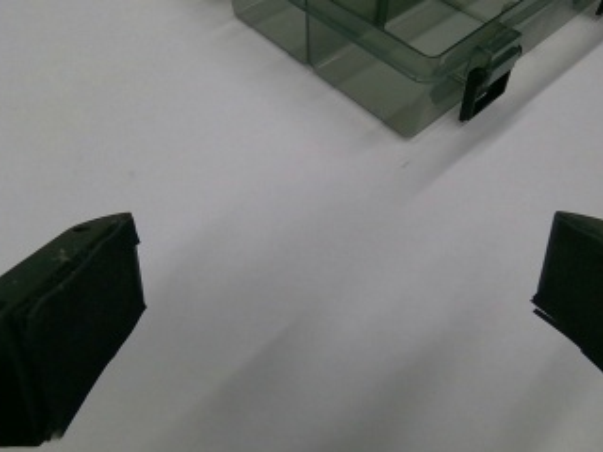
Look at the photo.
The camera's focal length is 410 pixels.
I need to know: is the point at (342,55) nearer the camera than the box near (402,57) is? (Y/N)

N

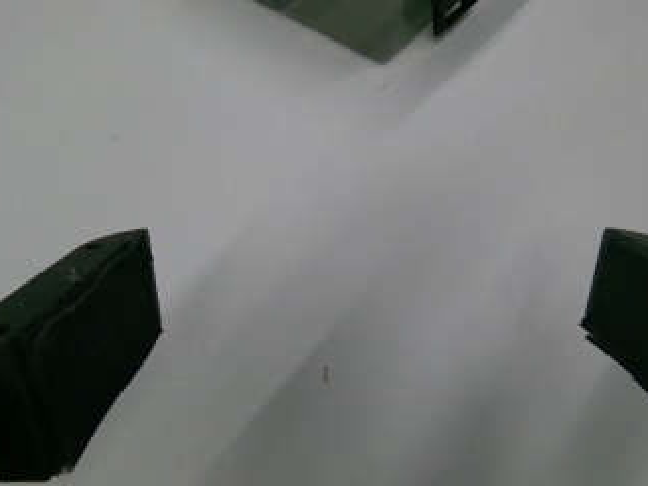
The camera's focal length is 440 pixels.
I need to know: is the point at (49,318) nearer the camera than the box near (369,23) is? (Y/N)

Y

